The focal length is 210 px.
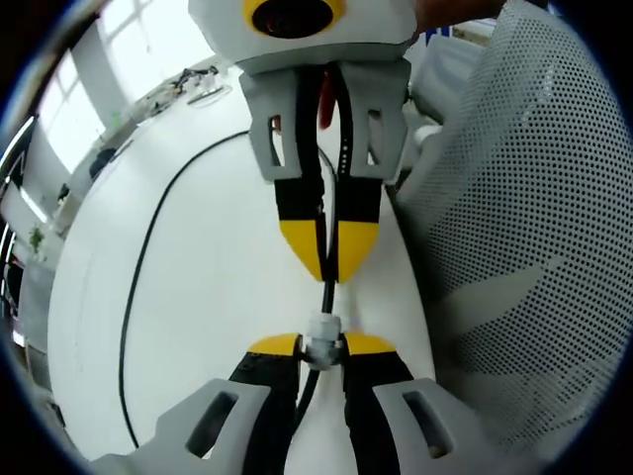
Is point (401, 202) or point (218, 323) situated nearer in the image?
point (218, 323)

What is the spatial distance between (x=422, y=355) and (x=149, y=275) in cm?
29.7

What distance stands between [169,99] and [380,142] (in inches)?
54.55

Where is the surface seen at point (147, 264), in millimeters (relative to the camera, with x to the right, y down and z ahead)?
(-223, 32, 203)

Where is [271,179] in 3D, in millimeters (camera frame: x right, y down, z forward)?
(-26, -32, 107)

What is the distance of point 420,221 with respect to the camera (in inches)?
6.58

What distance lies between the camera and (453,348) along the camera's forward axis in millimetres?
120

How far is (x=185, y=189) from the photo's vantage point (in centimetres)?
26.4

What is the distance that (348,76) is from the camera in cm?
7.4

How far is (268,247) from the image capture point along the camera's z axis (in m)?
0.187

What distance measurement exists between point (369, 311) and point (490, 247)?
0.320 feet

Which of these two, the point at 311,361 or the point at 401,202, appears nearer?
the point at 311,361

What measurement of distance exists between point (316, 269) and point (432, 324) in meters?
0.104

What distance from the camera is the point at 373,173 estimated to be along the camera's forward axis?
0.309 feet

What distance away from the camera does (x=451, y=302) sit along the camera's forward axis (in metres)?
0.132

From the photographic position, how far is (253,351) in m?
0.080

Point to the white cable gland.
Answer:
(320,341)

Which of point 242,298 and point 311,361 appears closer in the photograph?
point 311,361
